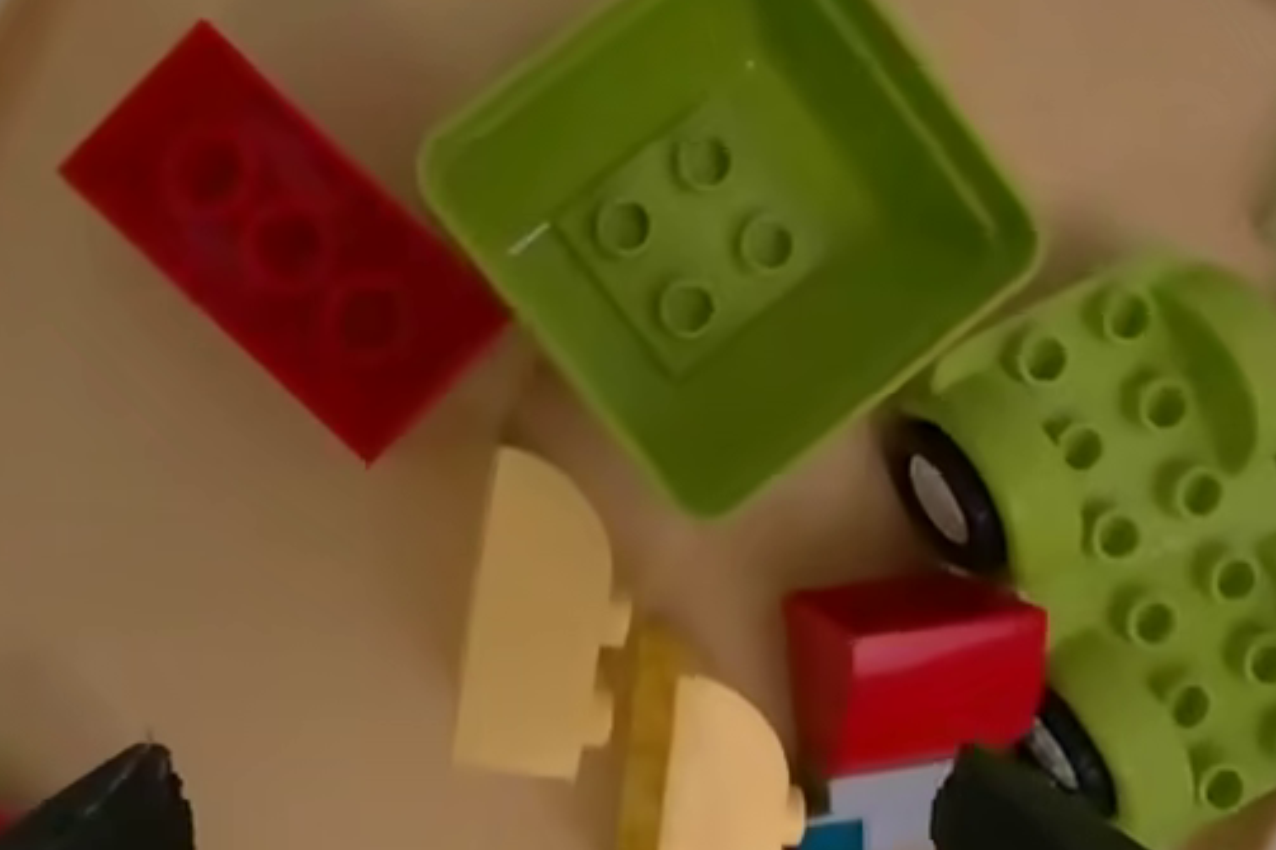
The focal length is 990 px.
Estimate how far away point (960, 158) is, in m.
0.138
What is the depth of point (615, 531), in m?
0.182
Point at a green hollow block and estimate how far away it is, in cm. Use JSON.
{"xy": [726, 199], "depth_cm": 16.1}
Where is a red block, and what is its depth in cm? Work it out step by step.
Pixel: (242, 204)
Edges: (129, 96), (442, 389)
Size in pixels = √((442 − 129)² + (389 − 96)²) = 429 px
Real size ≈ 6.6 cm
Depth = focal length × real size ÷ size in pixels = 990 × 6.6 ÷ 429 = 15.2 cm
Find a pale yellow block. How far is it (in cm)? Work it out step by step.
Pixel: (546, 610)
Edges: (524, 772), (571, 482)
Size in pixels = √((571 − 524)² + (772 − 482)²) = 294 px
Real size ≈ 4.5 cm
Depth = focal length × real size ÷ size in pixels = 990 × 4.5 ÷ 294 = 15.2 cm
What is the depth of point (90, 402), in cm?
17.4
